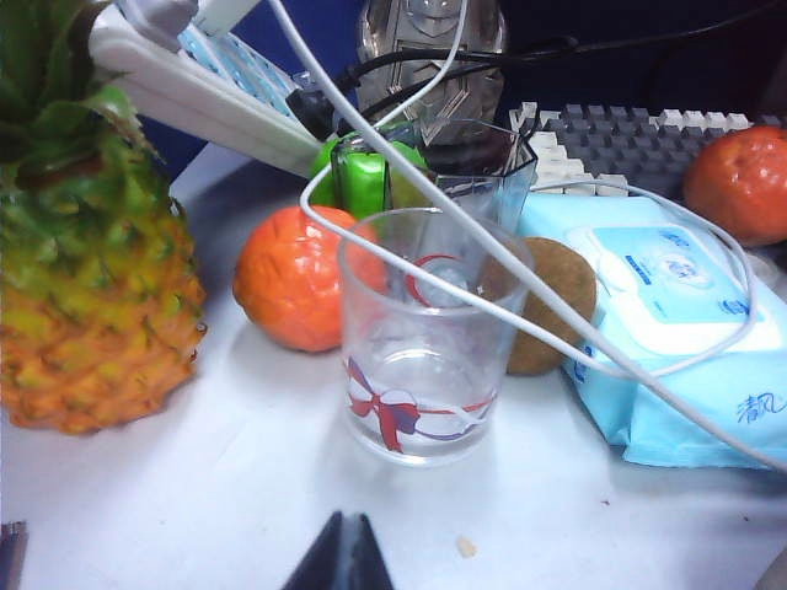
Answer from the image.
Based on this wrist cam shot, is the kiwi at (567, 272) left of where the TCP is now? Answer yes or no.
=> No.
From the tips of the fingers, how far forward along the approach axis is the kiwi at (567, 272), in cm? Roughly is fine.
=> 17 cm.
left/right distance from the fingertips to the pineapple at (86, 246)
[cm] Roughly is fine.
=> 11 cm left.
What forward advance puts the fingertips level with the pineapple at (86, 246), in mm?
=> 118 mm.
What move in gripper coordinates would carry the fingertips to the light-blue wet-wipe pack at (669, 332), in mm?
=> 136 mm right, then 68 mm down, then 166 mm forward.
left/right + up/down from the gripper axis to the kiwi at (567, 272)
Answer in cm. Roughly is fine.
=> 9 cm right, then 4 cm down.
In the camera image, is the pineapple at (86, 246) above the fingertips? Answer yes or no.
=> Yes.
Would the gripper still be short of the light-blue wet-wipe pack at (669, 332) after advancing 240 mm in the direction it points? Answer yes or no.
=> No.
